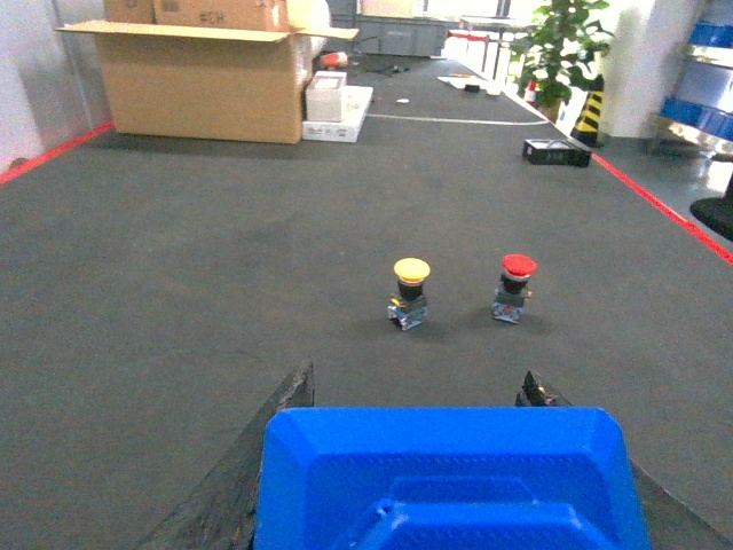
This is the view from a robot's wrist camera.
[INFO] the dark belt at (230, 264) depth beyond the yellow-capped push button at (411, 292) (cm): 14.2
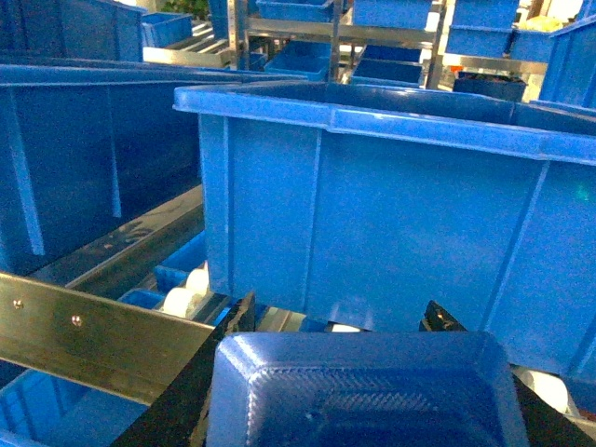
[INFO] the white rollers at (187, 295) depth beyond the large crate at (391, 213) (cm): 6.9
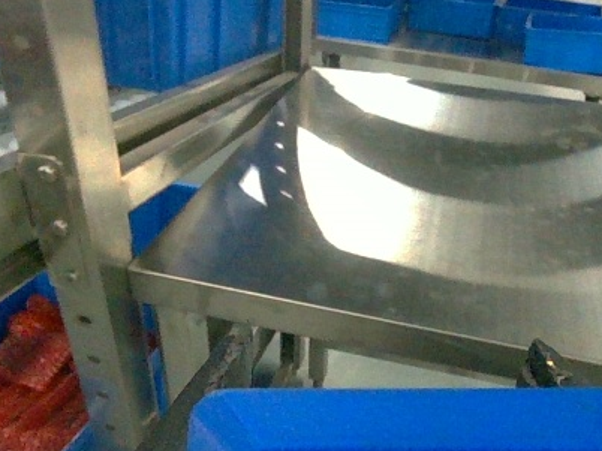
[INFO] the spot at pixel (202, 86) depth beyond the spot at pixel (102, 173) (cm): 30.0
